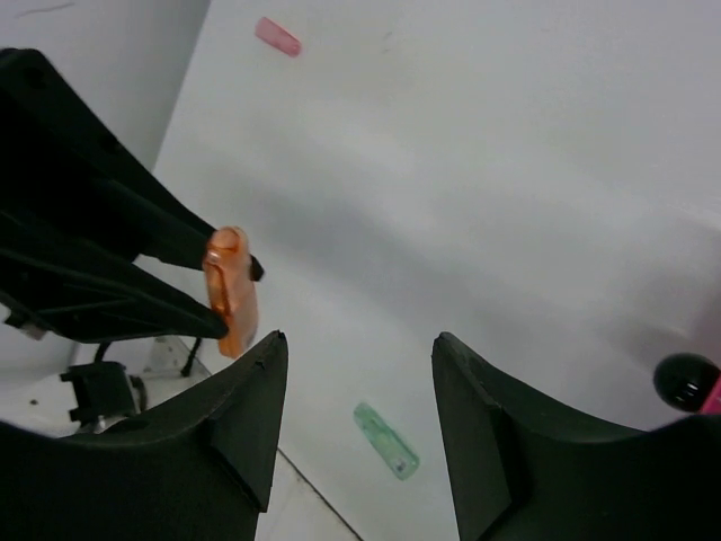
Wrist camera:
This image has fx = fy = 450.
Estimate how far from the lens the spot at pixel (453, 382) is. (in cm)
around 11.6 cm
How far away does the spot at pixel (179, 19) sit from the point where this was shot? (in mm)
around 708 mm
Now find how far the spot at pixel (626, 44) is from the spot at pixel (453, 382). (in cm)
around 36.4 cm
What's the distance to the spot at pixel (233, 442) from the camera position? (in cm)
around 8.6 cm
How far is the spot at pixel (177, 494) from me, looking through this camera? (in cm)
around 6.0 cm
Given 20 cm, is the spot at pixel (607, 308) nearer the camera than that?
no
